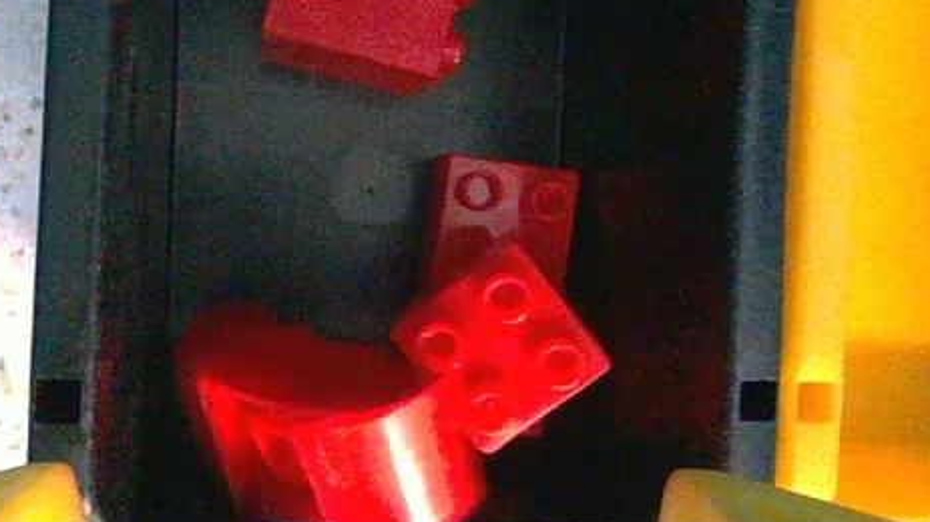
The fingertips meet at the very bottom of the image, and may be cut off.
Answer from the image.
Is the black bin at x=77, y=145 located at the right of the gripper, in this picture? no
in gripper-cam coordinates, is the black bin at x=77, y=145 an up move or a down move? up
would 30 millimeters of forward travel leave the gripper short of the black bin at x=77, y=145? yes
